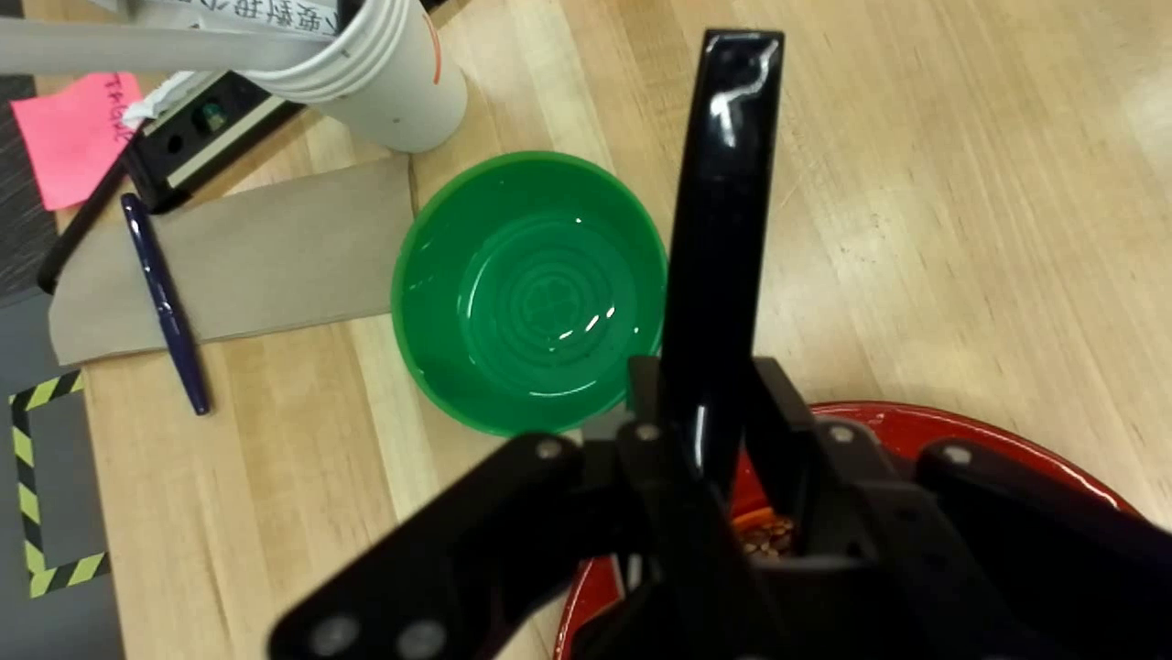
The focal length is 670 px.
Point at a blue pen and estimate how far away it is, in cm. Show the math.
Position in the image: (167, 302)
Opposite edges: (131, 193), (204, 413)
Span in the image = sqrt((204 - 131)**2 + (413 - 193)**2) = 232 px
Actual span ~ 13.6 cm
Depth = focal length * actual span / span in the image = 670 * 13.6 / 232 = 39.3 cm
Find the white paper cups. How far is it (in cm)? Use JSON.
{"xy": [412, 100], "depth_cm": 30.3}
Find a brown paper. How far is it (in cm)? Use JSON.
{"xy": [284, 247], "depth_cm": 36.6}
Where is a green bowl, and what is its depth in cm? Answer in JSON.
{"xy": [549, 293], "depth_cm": 31.9}
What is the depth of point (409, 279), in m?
0.296
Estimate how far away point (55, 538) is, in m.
1.608
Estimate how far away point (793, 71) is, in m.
0.318
